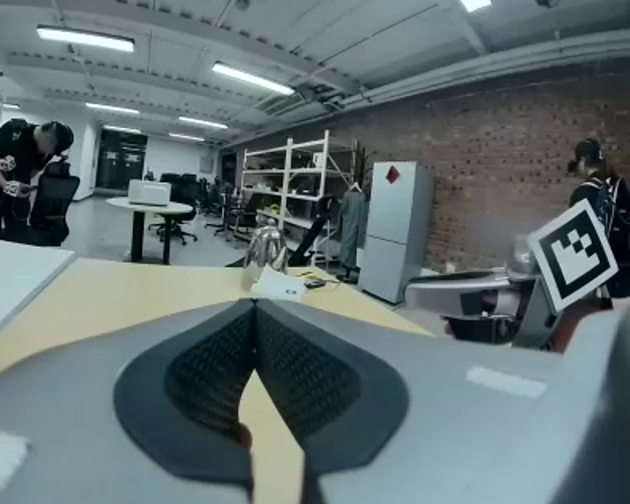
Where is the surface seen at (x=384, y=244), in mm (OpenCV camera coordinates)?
(764, -73, 2753)

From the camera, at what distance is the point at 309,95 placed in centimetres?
333.3

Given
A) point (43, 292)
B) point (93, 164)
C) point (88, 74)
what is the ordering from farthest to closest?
point (93, 164) → point (88, 74) → point (43, 292)

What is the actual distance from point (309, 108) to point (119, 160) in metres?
4.212

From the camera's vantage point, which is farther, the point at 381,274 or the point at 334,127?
the point at 334,127

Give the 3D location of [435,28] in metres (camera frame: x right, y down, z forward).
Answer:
(1.407, -2.099, 1.769)

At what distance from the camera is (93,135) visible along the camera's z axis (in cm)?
332.4

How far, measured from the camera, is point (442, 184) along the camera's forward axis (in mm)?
2756

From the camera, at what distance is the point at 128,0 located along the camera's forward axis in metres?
1.029

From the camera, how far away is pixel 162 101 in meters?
3.689

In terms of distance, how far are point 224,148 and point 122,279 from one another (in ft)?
16.666

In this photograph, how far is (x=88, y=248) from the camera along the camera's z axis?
2.289m

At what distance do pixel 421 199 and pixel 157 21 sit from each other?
3.413 meters

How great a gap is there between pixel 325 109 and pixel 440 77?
6.363ft

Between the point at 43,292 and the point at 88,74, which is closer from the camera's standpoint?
the point at 43,292

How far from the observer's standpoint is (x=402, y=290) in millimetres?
2774

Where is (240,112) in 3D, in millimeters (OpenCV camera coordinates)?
(-1521, -2993, 4452)

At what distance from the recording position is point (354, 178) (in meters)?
3.559

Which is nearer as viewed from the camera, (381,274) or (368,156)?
(381,274)

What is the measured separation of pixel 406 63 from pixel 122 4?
3.444 meters

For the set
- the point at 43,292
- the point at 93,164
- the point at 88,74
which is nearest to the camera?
the point at 43,292

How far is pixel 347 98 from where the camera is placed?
10.221 ft

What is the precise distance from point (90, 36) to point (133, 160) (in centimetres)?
338.3
